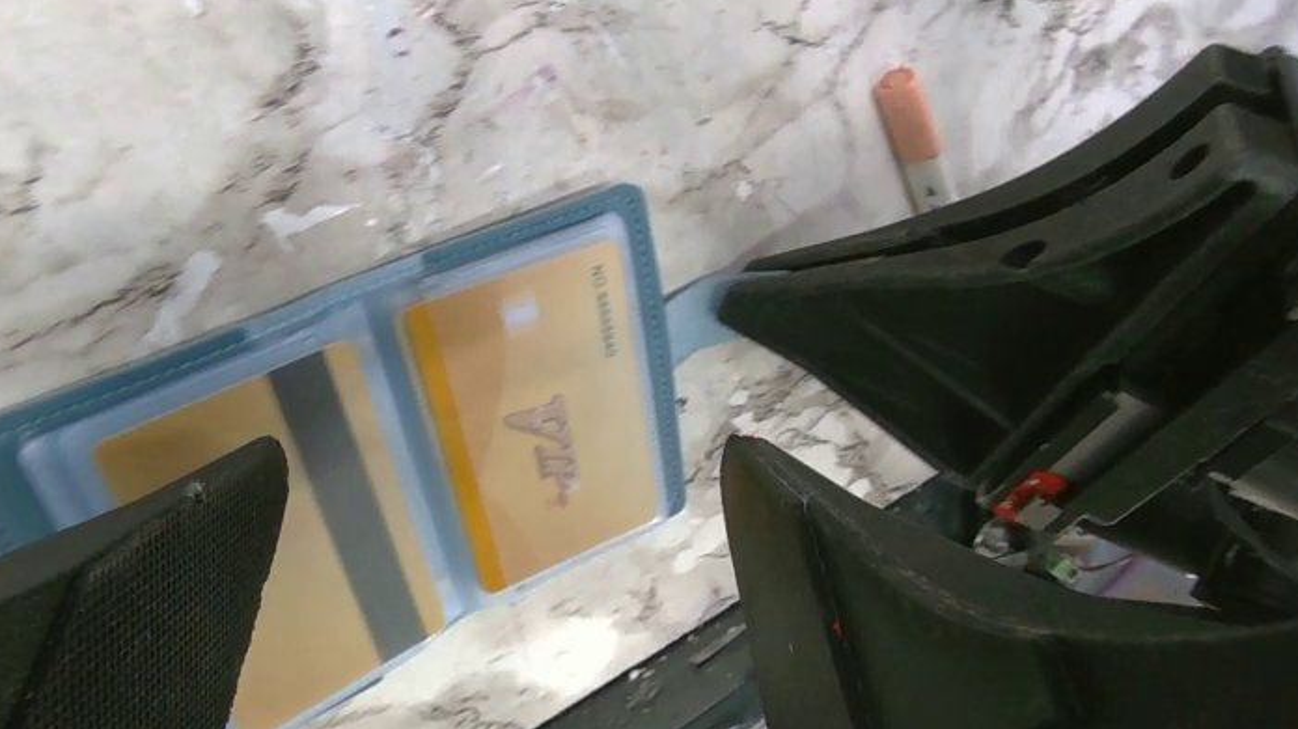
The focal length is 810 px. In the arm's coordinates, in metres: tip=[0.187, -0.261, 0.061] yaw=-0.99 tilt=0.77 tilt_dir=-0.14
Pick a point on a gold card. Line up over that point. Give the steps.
Gold card: pixel (521, 342)
Spot straight below the gripper: (406, 384)
Gap right in the picture ≈ 0.028 m
Gap up in the picture ≈ 0.007 m
Picture right, in the arm's axes = (cos(yaw), sin(yaw)) = (cos(-0.99), sin(-0.99)) = (0.549, -0.836)
Picture up, in the arm's axes = (-sin(yaw), cos(yaw)) = (0.836, 0.549)
Move = gap right × picture right + gap up × picture up = 0.028 × (0.549, -0.836) + 0.007 × (0.836, 0.549) = (0.021, -0.020) m
New position = tip + move = (0.187, -0.261) + (0.021, -0.020) = (0.208, -0.281) m
Length of the move = √(0.021² + (-0.020)²) = 0.029 m
Lined up before the move (within 0.02 m)? 0.029 ≥ 0.02, so no
